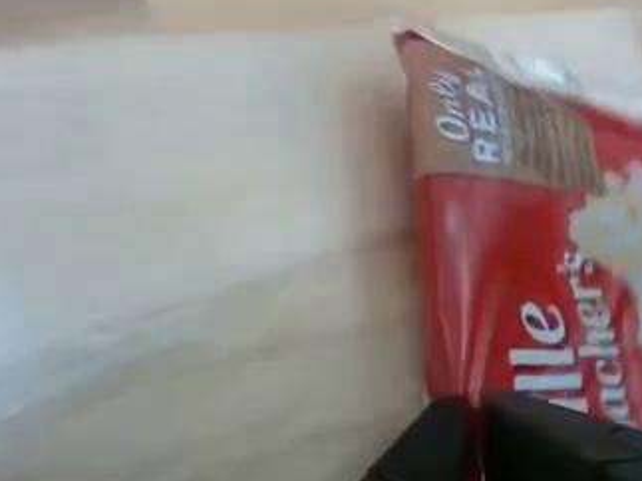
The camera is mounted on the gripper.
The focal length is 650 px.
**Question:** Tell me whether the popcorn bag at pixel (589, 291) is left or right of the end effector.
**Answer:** right

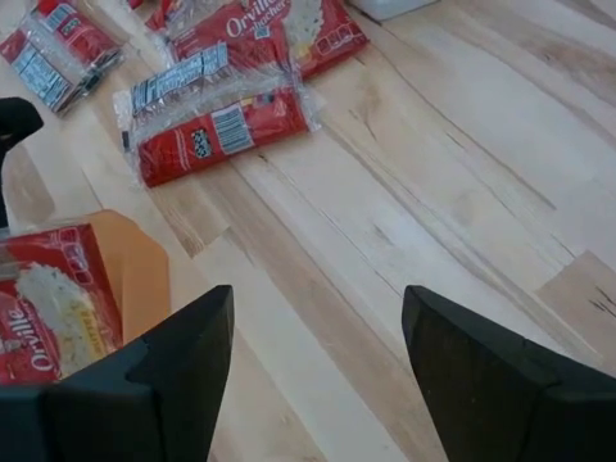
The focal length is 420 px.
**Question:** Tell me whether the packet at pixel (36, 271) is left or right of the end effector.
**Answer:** left

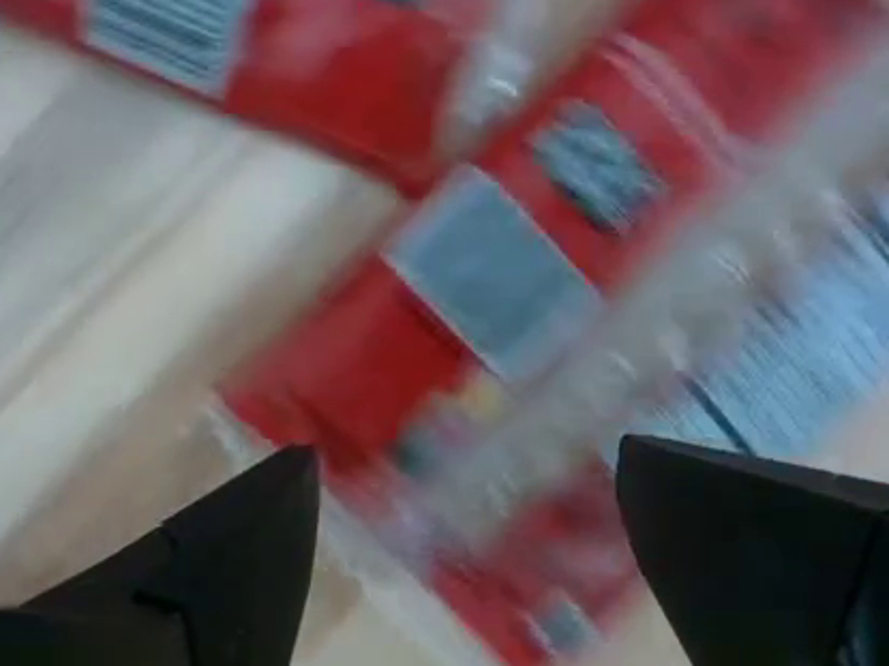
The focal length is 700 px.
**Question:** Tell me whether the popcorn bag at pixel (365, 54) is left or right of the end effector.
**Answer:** left

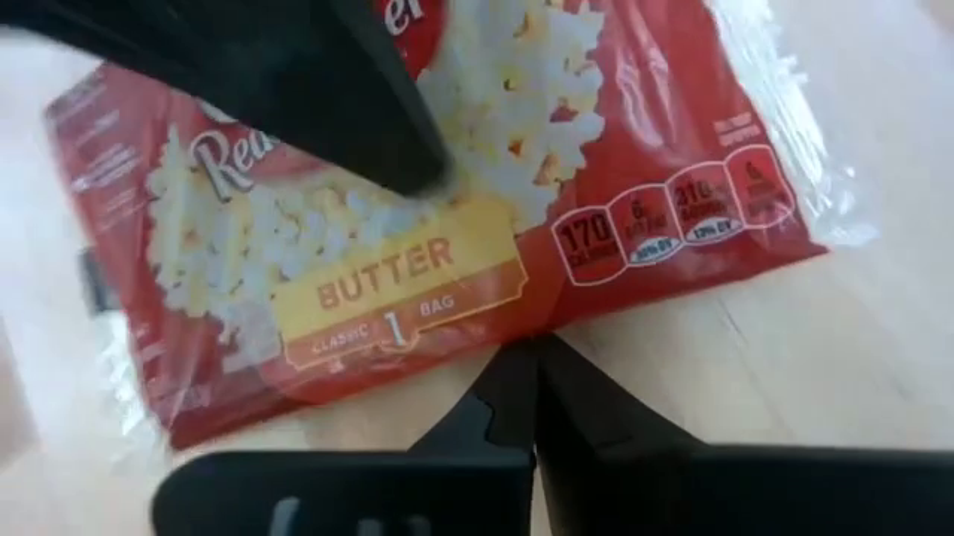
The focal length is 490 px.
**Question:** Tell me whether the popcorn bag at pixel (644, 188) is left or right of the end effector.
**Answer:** right

